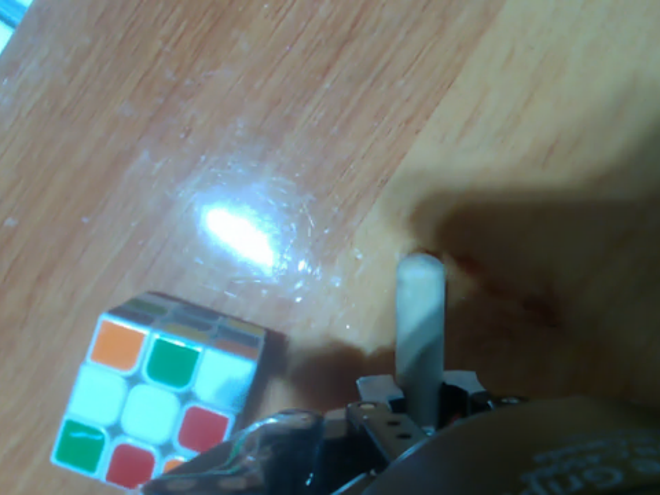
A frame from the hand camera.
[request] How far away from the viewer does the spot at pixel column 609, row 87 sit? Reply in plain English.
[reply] From the viewpoint of this photo, the spot at pixel column 609, row 87 is 0.258 meters away.
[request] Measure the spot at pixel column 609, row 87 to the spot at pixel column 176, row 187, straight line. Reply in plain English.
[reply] From the spot at pixel column 609, row 87 to the spot at pixel column 176, row 187 it is 0.182 meters.
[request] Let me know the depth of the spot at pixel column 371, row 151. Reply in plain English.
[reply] In camera coordinates, the spot at pixel column 371, row 151 has a depth of 0.259 meters.
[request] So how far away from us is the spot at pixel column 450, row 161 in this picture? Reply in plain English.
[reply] Relative to the camera, the spot at pixel column 450, row 161 sits at a depth of 0.259 meters.
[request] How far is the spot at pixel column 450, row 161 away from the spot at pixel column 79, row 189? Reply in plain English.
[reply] Measured in 3D, the distance from the spot at pixel column 450, row 161 to the spot at pixel column 79, row 189 is 0.156 meters.
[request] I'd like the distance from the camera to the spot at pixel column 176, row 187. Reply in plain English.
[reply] The spot at pixel column 176, row 187 is at a depth of 0.259 meters.
